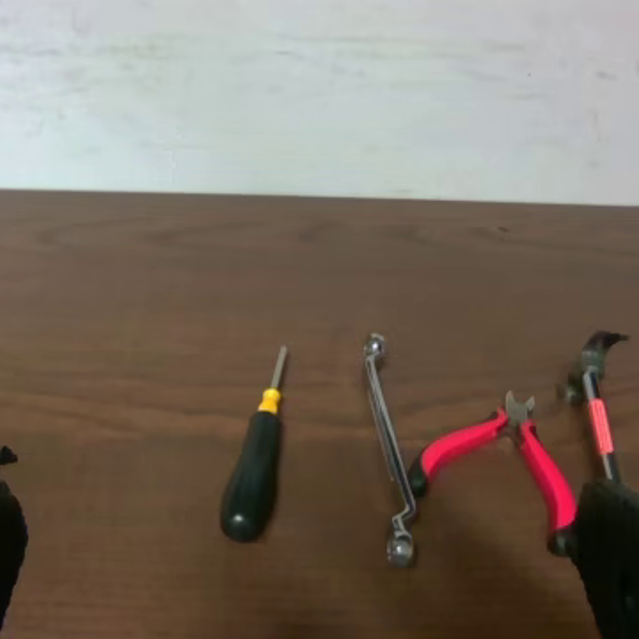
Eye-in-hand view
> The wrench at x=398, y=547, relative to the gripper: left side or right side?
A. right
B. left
A
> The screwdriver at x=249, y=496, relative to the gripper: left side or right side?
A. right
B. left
B
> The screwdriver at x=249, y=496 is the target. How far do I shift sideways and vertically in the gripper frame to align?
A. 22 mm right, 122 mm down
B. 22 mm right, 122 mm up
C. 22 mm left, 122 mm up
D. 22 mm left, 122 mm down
D
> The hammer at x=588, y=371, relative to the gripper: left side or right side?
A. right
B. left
A
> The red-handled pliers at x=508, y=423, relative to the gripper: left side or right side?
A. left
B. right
B
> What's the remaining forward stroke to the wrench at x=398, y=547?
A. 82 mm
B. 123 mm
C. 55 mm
B
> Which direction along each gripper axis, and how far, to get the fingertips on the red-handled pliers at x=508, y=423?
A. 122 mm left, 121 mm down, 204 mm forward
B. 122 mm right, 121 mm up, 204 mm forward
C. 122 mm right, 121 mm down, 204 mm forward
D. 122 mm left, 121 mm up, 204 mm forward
C
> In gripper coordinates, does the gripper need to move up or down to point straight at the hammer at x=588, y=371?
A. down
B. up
A
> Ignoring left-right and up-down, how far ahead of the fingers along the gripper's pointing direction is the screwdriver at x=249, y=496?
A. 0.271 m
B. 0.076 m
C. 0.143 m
C
